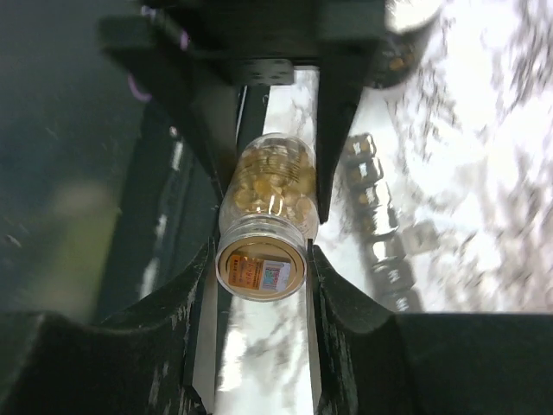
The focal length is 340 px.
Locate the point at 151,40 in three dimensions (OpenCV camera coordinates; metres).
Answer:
(-0.042, -0.056, 0.111)

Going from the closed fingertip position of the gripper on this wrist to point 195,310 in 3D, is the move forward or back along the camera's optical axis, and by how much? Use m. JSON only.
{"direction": "back", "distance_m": 0.061}

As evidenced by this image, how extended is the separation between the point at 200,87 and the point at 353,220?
0.267 meters

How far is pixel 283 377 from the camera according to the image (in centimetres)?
34.5

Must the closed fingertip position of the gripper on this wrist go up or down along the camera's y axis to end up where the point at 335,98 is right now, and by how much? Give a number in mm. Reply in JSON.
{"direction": "up", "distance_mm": 64}

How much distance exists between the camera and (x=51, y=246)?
1.343 ft

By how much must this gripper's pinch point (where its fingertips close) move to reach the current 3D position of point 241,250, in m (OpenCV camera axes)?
(-0.009, -0.003, -0.011)

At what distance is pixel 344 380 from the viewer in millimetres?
59

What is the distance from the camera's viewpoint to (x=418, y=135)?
39.3 centimetres

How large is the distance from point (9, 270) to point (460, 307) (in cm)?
51.7

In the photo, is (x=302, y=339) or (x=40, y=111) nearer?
(x=302, y=339)

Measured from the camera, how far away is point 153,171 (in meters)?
0.418

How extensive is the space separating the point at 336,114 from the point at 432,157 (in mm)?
287

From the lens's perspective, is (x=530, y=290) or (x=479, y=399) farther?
(x=530, y=290)

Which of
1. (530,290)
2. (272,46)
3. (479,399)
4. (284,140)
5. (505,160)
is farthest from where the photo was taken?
(505,160)

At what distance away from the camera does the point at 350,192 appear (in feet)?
1.205

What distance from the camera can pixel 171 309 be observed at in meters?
0.080

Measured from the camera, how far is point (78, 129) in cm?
44.7

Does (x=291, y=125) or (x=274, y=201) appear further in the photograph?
(x=291, y=125)

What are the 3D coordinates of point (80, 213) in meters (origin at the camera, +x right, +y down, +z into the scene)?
(-0.245, 0.006, 0.416)

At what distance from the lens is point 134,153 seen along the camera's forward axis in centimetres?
42.8

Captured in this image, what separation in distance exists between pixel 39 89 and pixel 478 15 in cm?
59.7

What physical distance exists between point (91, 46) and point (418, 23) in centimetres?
43.6

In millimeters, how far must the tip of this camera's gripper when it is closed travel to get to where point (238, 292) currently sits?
21

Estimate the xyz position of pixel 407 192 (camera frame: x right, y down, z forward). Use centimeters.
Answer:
(14.4, -1.9, 37.8)

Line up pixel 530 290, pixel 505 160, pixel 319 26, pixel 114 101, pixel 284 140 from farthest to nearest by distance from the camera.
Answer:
pixel 114 101
pixel 505 160
pixel 530 290
pixel 284 140
pixel 319 26

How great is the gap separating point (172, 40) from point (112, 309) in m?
0.346
